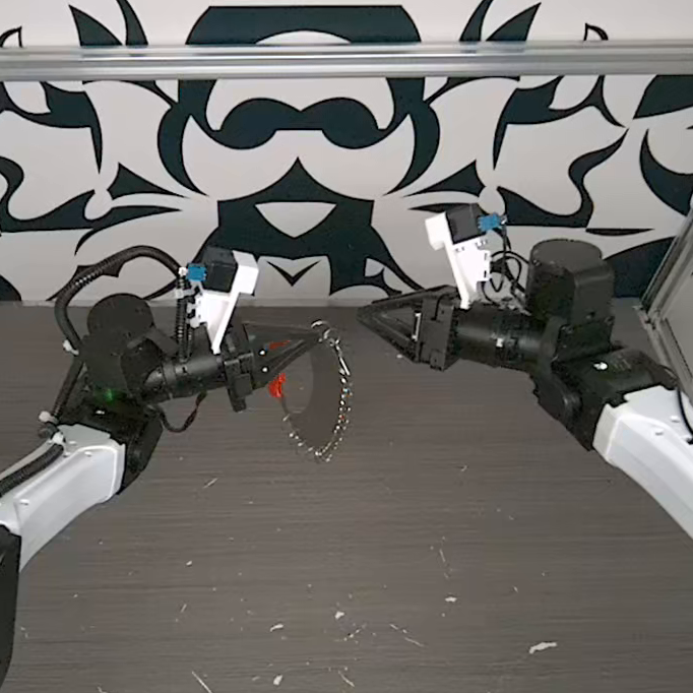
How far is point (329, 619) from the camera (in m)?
0.912
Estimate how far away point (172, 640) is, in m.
0.897
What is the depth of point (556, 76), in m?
1.002
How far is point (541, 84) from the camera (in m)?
1.010
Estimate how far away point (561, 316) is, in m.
0.639
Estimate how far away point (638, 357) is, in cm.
62.5
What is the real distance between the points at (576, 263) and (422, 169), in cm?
52.9
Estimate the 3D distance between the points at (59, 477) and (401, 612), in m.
0.500
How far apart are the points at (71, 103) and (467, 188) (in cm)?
56.8
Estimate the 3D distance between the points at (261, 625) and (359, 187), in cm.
63.1
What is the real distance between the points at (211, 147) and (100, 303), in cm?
47.7
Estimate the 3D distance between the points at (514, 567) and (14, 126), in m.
0.871
